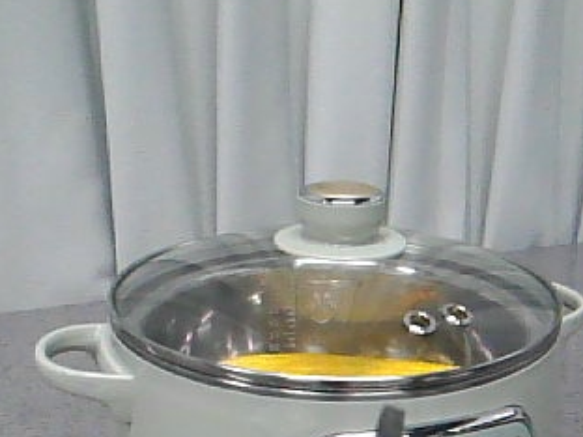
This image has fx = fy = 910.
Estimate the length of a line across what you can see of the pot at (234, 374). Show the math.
Real span ≈ 22.0 cm
Edges: (106, 404), (560, 363)
Span in pixels = √((560 - 106)² + (404 - 363)²) = 456 px
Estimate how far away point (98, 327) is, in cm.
48.4
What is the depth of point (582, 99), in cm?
103.3
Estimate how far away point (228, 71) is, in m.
0.838
